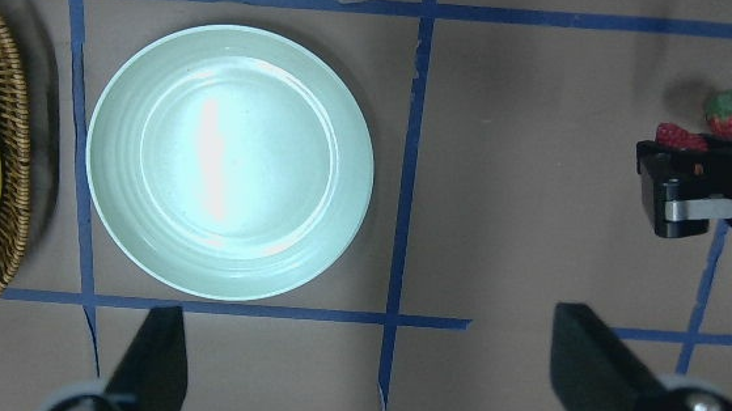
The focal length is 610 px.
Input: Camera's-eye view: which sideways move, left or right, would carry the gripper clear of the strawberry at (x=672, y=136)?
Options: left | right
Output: left
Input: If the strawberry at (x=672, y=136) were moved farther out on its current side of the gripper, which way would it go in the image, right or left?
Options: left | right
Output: right
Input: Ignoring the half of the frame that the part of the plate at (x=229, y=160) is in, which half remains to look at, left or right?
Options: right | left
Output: right
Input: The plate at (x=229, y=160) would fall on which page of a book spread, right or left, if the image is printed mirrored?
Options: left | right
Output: right
